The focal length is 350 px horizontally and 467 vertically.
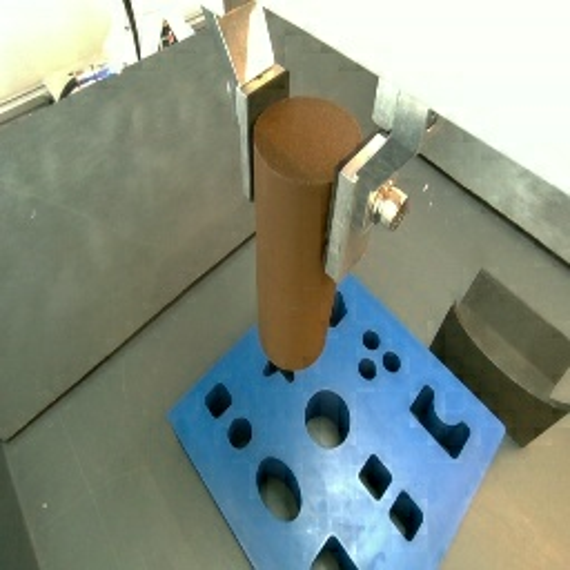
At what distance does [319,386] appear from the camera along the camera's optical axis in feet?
1.13

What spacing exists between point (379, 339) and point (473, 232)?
253 mm

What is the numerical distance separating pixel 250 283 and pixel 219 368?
0.445 ft

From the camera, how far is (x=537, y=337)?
399 millimetres

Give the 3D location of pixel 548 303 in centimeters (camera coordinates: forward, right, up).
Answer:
(45.6, 35.8, -1.6)

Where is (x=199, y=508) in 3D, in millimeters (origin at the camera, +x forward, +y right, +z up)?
(337, -77, -161)

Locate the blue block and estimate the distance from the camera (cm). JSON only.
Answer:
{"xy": [453, 468], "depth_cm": 30.7}

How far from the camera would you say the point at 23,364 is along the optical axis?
366 mm

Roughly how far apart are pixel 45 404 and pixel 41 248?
0.13 meters

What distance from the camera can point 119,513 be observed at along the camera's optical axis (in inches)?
13.14

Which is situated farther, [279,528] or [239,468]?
[239,468]

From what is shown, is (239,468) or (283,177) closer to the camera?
(283,177)

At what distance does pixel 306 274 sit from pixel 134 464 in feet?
0.98

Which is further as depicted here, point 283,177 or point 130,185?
point 130,185

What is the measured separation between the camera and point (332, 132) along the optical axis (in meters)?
0.13

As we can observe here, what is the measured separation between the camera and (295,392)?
1.115 ft

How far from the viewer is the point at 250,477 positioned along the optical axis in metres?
0.30

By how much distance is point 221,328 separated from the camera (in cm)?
43.5
